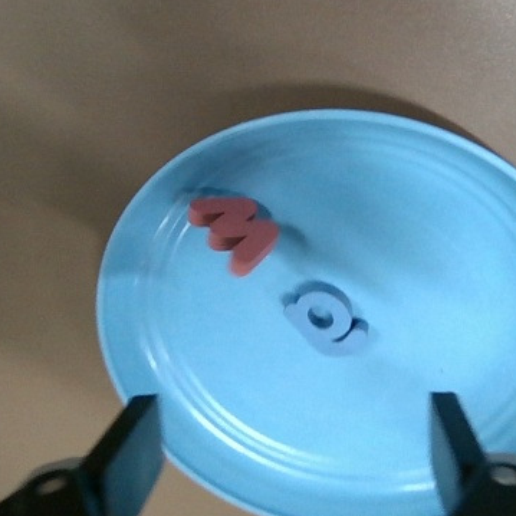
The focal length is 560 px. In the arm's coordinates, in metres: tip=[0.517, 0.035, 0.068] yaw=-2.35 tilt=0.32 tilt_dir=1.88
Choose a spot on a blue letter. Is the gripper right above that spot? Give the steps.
Blue letter: at (325, 322)
Going straight down, the gripper lands at: (326, 299)
Error right in the picture ~ -0.001 m
Error up in the picture ~ -0.012 m
Picture right, in the arm's axes = (cos(yaw), sin(yaw)) = (cos(-2.35), sin(-2.35)) = (-0.703, -0.711)
Picture up, in the arm's axes = (-sin(yaw), cos(yaw)) = (0.711, -0.703)
Move = error right * picture right + error up * picture up = -0.001 * (-0.703, -0.711) + (-0.012) * (0.711, -0.703) = (-0.008, 0.009) m
Target = tip + move = (0.517, 0.035) + (-0.008, 0.009) = (0.509, 0.044) m
Distance to move = sqrt((-0.008)**2 + 0.009**2) = 0.012 m
Lined up (within 0.02 m)? 0.012 < 0.02, so yes
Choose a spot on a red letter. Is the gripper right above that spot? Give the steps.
Red letter: at (233, 232)
Going straight down, the gripper lands at: (326, 299)
Error right in the picture ~ -0.033 m
Error up in the picture ~ 0.031 m
Picture right, in the arm's axes = (cos(yaw), sin(yaw)) = (cos(-2.35), sin(-2.35)) = (-0.703, -0.711)
Picture up, in the arm's axes = (-sin(yaw), cos(yaw)) = (0.711, -0.703)
Move = error right * picture right + error up * picture up = -0.033 * (-0.703, -0.711) + 0.031 * (0.711, -0.703) = (0.045, 0.002) m
Target = tip + move = (0.517, 0.035) + (0.045, 0.002) = (0.562, 0.037) m
Distance to move = sqrt(0.045**2 + 0.002**2) = 0.045 m
Lined up (within 0.02 m)? 0.045 >= 0.02, so no
